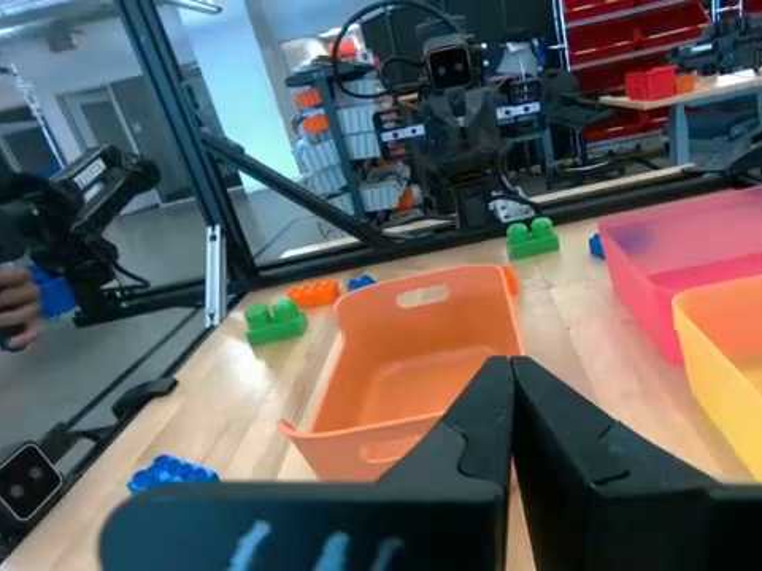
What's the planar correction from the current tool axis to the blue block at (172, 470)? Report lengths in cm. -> 21.6 cm left / 19.5 cm down.
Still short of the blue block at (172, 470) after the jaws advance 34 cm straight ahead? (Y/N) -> N.
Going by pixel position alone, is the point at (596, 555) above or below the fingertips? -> Below.
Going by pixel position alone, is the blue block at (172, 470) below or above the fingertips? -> Below.
